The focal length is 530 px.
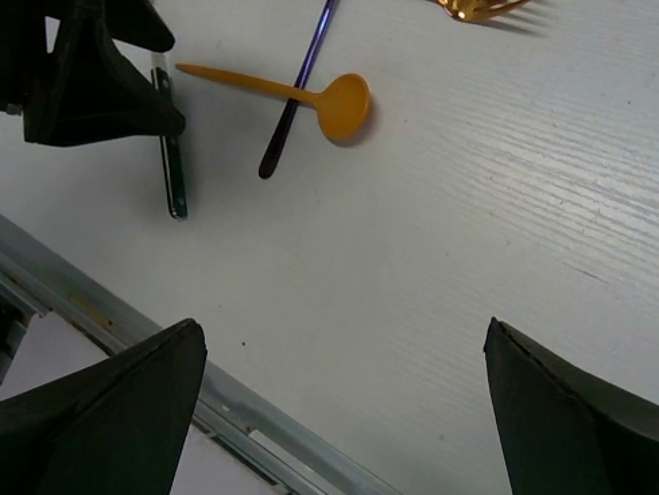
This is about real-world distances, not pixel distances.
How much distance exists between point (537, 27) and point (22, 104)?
0.280 metres

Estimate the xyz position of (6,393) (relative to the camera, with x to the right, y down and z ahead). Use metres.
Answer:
(-0.262, 0.118, 0.438)

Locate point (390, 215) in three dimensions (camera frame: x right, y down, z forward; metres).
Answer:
(0.037, -0.019, 0.320)

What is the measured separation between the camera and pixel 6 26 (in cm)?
24.7

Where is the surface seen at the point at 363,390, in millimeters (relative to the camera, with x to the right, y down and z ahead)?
(20, 85, 311)

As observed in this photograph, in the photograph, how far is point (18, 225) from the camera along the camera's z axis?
472 millimetres

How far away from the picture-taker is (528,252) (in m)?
0.281

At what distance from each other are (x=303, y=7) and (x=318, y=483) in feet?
1.032

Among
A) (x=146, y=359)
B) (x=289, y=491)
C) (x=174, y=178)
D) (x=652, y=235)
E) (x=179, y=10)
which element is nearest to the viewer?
(x=146, y=359)

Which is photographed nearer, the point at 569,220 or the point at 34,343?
the point at 569,220

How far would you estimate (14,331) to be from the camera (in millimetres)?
457

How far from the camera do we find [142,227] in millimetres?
407

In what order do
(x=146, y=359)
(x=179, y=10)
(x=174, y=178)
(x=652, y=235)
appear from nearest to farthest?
(x=146, y=359)
(x=652, y=235)
(x=174, y=178)
(x=179, y=10)

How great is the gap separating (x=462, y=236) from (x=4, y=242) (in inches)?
16.30

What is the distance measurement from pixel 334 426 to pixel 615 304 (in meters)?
0.174

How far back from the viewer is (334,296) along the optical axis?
12.93 inches

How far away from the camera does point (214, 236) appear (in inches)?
14.79

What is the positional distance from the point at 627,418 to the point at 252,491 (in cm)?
30.0

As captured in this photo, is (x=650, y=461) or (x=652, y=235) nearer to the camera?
(x=650, y=461)

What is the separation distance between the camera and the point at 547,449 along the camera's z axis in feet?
0.310

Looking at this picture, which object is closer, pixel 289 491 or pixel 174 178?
pixel 289 491

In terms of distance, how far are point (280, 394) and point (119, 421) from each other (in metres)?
0.245

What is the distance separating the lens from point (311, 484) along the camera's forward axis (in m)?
0.322
